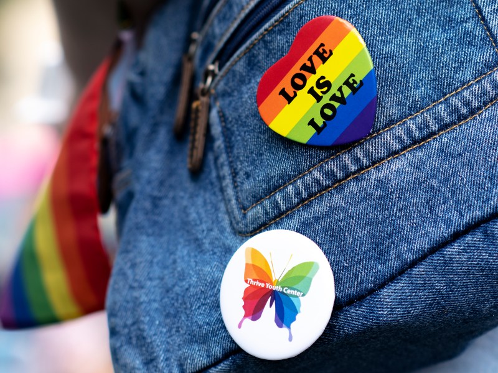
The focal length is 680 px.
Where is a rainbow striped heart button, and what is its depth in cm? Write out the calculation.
Pixel: (321, 86)
Edges: (297, 141), (347, 22)
Span in the image = sqrt((347 - 297)**2 + (141 - 22)**2) = 129 px
Real span ~ 5.6 cm
Distance from the camera = focal length * real span / span in the image = 680 * 5.6 / 129 = 29.5 cm
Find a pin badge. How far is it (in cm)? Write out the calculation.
Pixel: (277, 294)
Edges: (264, 357), (289, 230)
Span in the image = sqrt((289 - 264)**2 + (357 - 230)**2) = 129 px
Real span ~ 5.7 cm
Distance from the camera = focal length * real span / span in the image = 680 * 5.7 / 129 = 30.0 cm
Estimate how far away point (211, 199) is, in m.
0.348
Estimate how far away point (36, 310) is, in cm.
43.3
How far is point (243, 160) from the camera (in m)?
0.326
